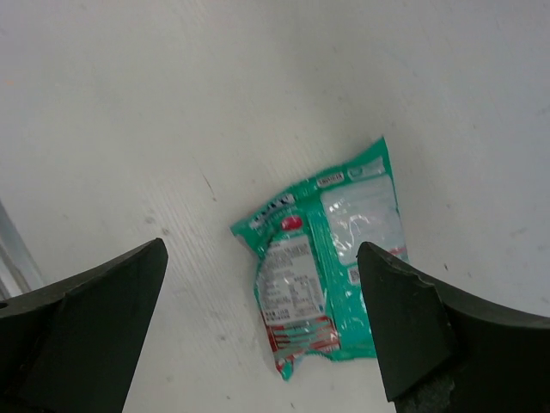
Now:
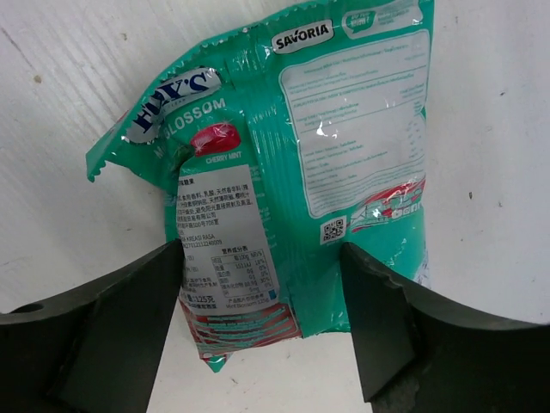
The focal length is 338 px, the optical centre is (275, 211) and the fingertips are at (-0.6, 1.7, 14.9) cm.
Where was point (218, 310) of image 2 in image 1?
[290, 319]
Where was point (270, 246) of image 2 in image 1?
[319, 276]
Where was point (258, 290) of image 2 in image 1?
[313, 303]
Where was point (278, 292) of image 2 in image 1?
[324, 307]
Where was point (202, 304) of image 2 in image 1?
[281, 316]
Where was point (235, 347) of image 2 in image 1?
[299, 347]
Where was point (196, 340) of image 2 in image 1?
[274, 351]
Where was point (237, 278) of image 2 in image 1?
[301, 295]
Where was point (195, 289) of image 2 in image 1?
[278, 306]
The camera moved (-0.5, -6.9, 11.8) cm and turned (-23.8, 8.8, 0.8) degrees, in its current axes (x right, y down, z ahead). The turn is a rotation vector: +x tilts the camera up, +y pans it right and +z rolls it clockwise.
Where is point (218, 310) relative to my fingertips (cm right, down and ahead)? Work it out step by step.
In image 1: (290, 319)
Lens distortion: small
With the camera's turn undone = (290, 319) rotated by (23.8, -8.8, -0.8) degrees = (238, 175)
Shift in y = 175 − 310 = -135 px
Pixels from centre = 175 − 211 = -36 px
Depth = (focal length × move down − pixels from centre × move ahead) / shift = (338 × (-6.9) − (-36) × 11.8) / (-135) = (-2332.2 − (-424.8)) / (-135) = -1907.4 / (-135) = 14.1 cm
Right of the camera = (x − centre x) × depth / focal length = (218 − 275) × 14.1 / 338 = -2.4 cm
Down from the camera = (y − centre y) × depth / focal length = (310 − 211) × 14.1 / 338 = 4.1 cm
From the fingertips = (right, down, depth) − fingertips = (-2.4, 4.1, 14.1) − (-0.6, 1.7, 14.9) = (-1.8, 2.4, -0.8) cm
Between the fingers? yes
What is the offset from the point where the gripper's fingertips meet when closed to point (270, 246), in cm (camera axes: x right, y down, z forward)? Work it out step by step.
In image 1: (319, 276)
Lens distortion: small
With the camera's turn undone = (319, 276) rotated by (23.8, -8.8, -0.8) degrees = (266, 133)
Shift in y = 133 − 246 = -113 px
Pixels from centre = 133 − 211 = -78 px
Depth = (focal length × move down − pixels from centre × move ahead) / shift = (338 × (-6.9) − (-78) × 11.8) / (-113) = (-2332.2 − (-920.4)) / (-113) = -1411.8 / (-113) = 12.5 cm
Right of the camera = (x − centre x) × depth / focal length = (270 − 275) × 12.5 / 338 = -0.2 cm
Down from the camera = (y − centre y) × depth / focal length = (246 − 211) × 12.5 / 338 = 1.3 cm
From the fingertips = (right, down, depth) − fingertips = (-0.2, 1.3, 12.5) − (-0.6, 1.7, 14.9) = (0.4, -0.4, -2.4) cm
Between the fingers? no
